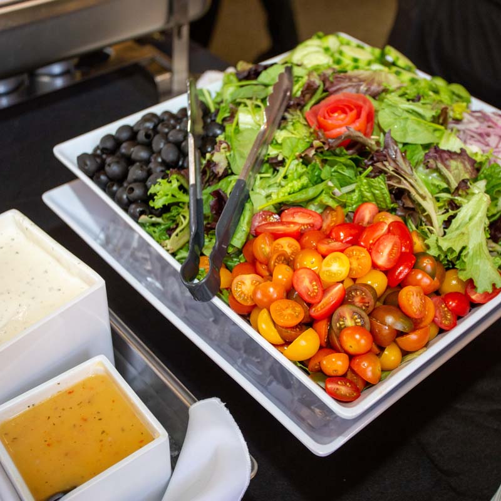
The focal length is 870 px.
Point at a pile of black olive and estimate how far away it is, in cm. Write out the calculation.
Position in the image: (143, 157)
Opposite edges: (96, 184), (212, 116)
Span in pixels = sqrt((212 - 96)**2 + (184 - 116)**2) = 134 px
Real span ~ 12.0 cm
Depth = focal length * real span / span in pixels = 870 * 12.0 / 134 = 77.9 cm
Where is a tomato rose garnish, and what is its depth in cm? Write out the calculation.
Position in the image: (342, 115)
Opposite edges: (305, 117), (374, 113)
Span in pixels = sqrt((374 - 305)**2 + (117 - 113)**2) = 69 px
Real span ~ 6.2 cm
Depth = focal length * real span / span in pixels = 870 * 6.2 / 69 = 78.2 cm
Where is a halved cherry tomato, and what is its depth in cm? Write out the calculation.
Position in the image: (279, 229)
Opposite edges: (254, 228), (299, 230)
Span in pixels = sqrt((299 - 254)**2 + (230 - 228)**2) = 45 px
Real span ~ 3.6 cm
Depth = focal length * real span / span in pixels = 870 * 3.6 / 45 = 69.6 cm
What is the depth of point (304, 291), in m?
0.656
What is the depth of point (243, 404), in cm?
68.7
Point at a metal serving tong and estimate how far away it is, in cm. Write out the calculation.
Position in the image: (235, 195)
Opposite edges: (193, 296), (287, 66)
Span in pixels = sqrt((287 - 193)**2 + (296 - 66)**2) = 248 px
Real span ~ 20.1 cm
Depth = focal length * real span / span in pixels = 870 * 20.1 / 248 = 70.5 cm
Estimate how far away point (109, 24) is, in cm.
91.2
